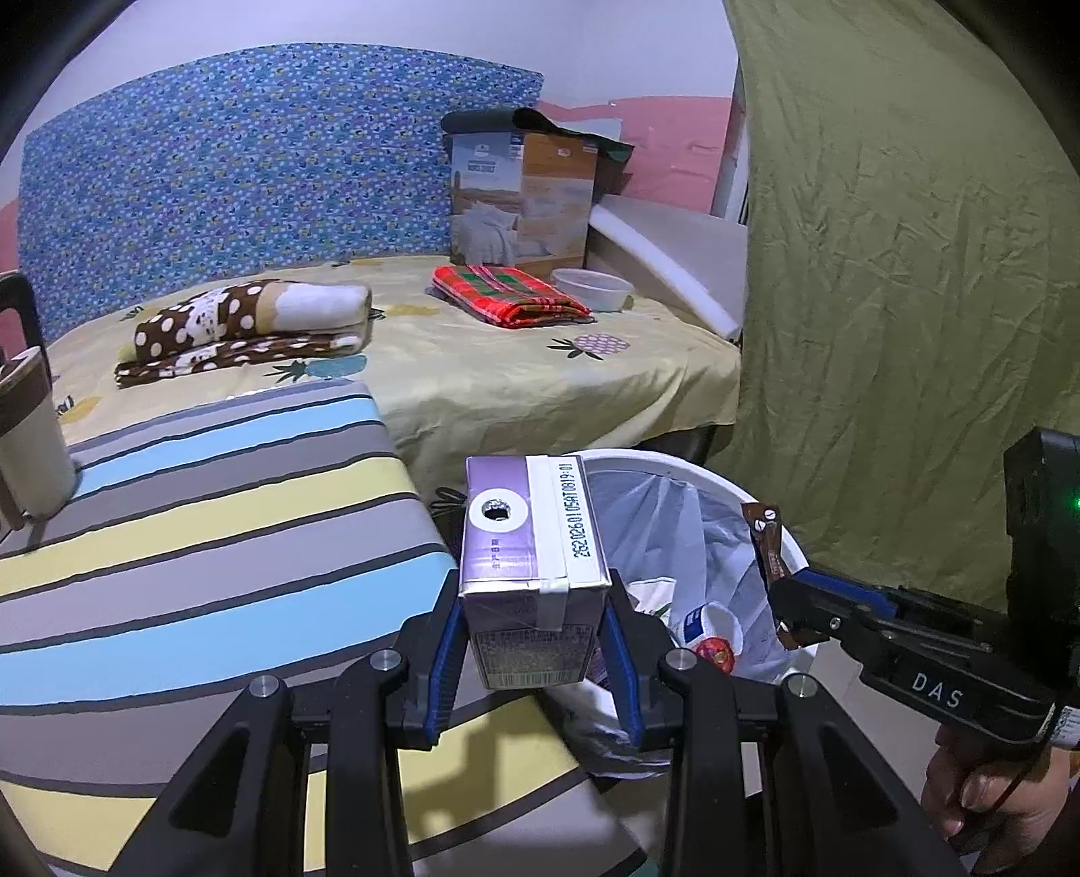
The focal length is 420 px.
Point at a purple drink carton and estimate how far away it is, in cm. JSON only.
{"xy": [534, 567], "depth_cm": 9.6}
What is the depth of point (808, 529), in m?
0.889
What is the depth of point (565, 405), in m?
0.661
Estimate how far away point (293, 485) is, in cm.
26.4
